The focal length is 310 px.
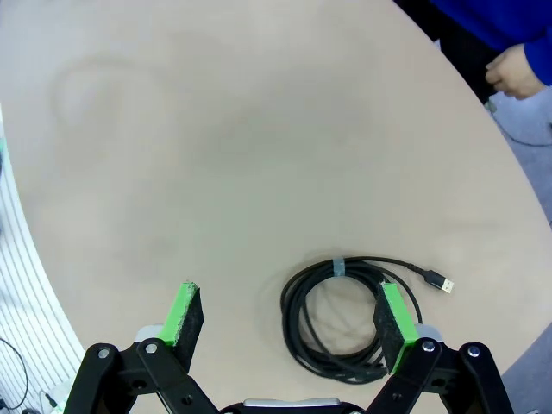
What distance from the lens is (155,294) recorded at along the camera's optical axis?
12.84 inches

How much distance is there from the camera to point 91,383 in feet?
0.239

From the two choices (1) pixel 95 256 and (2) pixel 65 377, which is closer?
(1) pixel 95 256

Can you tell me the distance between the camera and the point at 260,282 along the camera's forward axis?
1.049 ft

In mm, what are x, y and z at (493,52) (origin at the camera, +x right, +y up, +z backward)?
(400, 296, -415)

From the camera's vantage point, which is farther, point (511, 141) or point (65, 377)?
point (511, 141)

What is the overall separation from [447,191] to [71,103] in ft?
1.648

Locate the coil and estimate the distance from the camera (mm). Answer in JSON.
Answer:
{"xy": [363, 261], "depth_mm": 311}

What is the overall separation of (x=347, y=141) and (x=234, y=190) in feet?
0.436

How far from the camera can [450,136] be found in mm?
320

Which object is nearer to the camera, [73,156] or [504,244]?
[504,244]

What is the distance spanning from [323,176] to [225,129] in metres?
0.119

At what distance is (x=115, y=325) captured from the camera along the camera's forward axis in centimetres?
32.6

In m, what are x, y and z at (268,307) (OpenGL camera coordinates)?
(-0.007, -0.098, -0.317)

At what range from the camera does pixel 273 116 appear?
335 mm

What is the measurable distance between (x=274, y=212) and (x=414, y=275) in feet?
0.543

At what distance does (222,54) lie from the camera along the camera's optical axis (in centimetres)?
34.8

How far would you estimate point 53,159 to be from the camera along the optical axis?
1.155 feet
